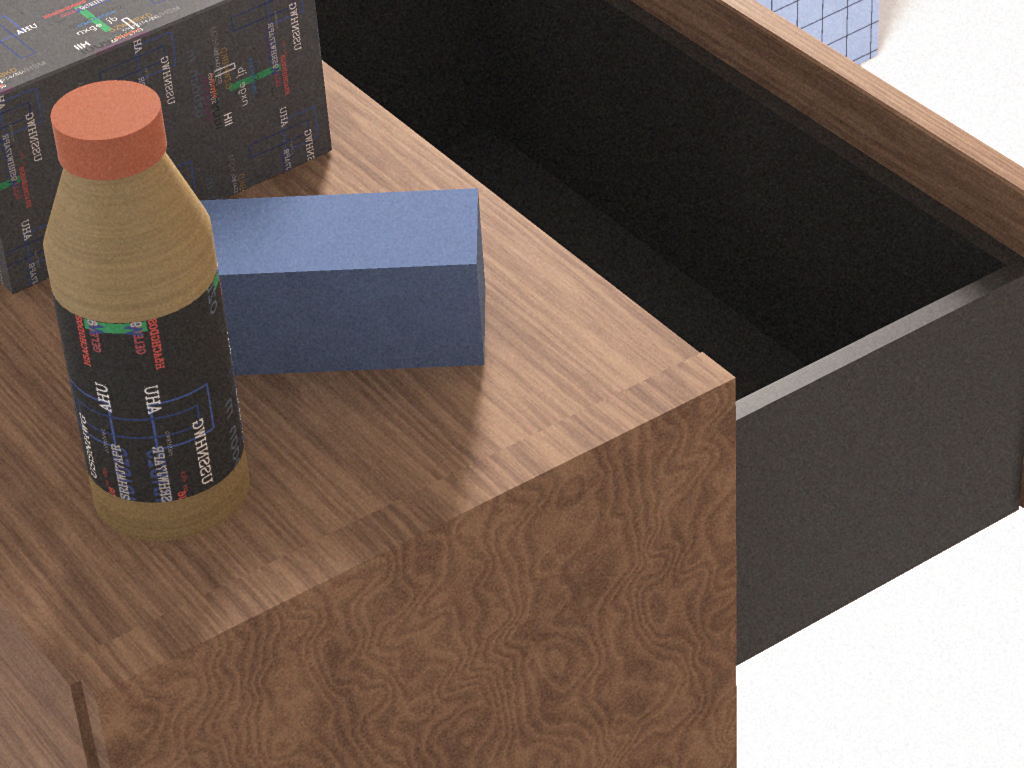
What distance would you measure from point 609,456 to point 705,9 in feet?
0.993

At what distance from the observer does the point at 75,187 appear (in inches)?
29.16

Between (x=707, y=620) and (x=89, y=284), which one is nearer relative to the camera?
(x=89, y=284)

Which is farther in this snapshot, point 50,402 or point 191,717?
point 50,402

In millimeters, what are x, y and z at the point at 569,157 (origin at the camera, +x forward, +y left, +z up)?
(1203, -26, 101)

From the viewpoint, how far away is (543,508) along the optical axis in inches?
32.51

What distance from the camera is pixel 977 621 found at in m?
2.803

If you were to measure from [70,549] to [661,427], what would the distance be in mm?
184

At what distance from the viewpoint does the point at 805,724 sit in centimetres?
270.1

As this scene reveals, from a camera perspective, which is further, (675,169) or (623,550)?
(675,169)

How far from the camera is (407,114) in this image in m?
1.220

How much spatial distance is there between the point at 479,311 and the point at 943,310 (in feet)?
0.617

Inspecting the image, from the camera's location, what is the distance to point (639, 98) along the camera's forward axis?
1.132 metres

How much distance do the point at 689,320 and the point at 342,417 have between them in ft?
1.040

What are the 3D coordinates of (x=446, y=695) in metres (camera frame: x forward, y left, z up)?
(0.843, 0.020, -0.097)

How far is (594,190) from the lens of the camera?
1196 mm

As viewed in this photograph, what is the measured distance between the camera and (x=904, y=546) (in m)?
1.000
